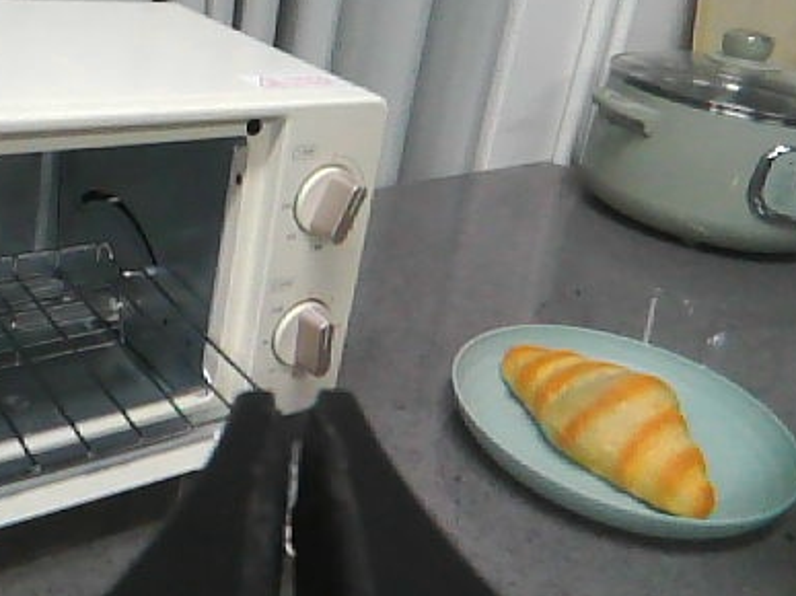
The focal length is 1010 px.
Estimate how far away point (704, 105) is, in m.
0.896
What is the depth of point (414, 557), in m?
0.078
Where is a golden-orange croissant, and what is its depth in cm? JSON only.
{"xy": [616, 418], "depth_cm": 57.1}
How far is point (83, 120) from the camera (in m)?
0.392
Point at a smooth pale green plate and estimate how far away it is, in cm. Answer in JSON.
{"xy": [757, 463], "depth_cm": 60.7}
